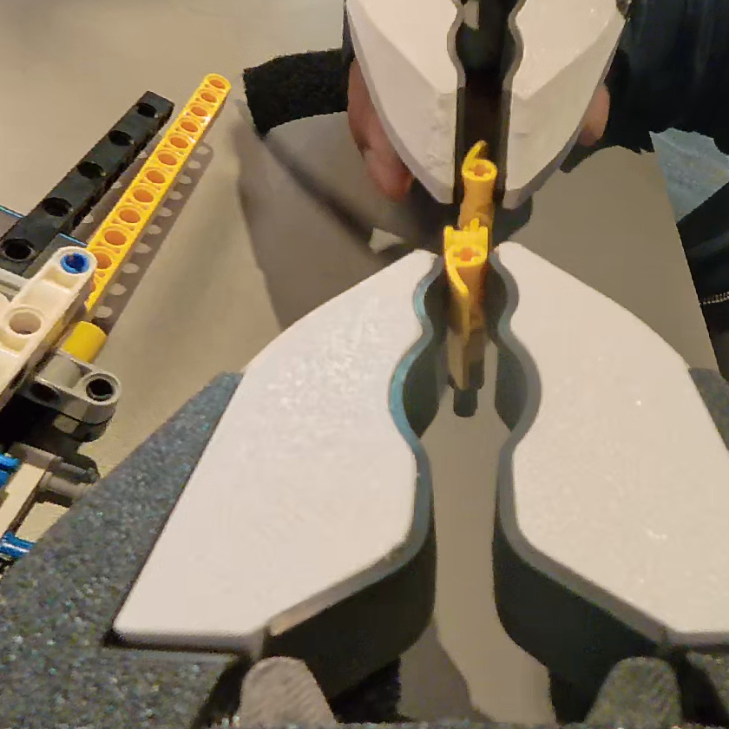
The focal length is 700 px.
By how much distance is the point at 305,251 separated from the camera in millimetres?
224

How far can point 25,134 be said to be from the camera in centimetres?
20.6

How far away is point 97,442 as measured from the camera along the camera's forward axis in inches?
6.58

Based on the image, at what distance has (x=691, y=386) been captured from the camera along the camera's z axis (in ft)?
0.29

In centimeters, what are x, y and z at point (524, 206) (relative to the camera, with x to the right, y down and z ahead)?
(7.0, -6.8, 28.9)

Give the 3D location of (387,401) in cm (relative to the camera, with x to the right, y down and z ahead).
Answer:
(0.4, 0.4, 9.1)

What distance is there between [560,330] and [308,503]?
0.04 metres

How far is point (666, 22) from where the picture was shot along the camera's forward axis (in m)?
0.31

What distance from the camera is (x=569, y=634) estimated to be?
0.07 metres

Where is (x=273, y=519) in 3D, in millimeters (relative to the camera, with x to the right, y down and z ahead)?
(-9, 16, 78)

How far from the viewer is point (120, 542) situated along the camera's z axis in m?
0.08

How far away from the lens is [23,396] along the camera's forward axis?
141mm

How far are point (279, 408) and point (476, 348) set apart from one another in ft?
0.17

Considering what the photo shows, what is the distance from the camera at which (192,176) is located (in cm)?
22.2
